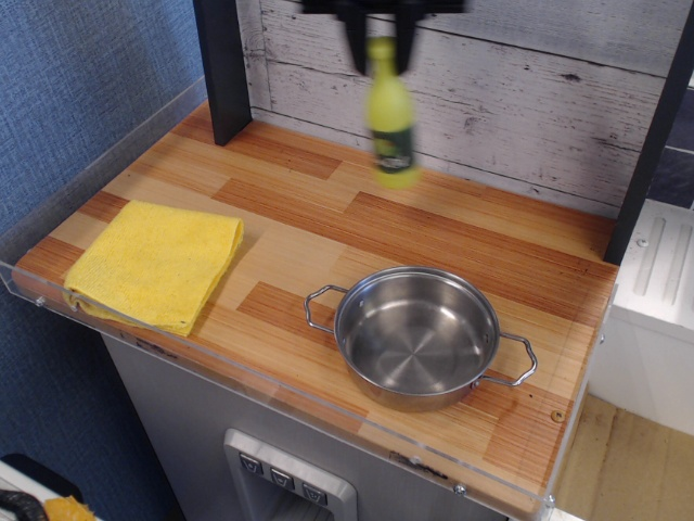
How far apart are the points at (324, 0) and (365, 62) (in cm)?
4.7
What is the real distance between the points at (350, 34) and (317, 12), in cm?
2.5
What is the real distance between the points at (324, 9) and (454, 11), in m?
0.08
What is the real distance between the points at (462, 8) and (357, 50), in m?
0.07
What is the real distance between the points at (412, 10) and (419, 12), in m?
0.005
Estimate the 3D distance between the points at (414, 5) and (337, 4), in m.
0.05
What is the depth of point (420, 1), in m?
0.38
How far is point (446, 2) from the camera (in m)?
0.39
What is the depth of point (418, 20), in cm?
39.0
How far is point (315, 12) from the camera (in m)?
0.40
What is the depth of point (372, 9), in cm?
39.7
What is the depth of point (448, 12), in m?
0.39
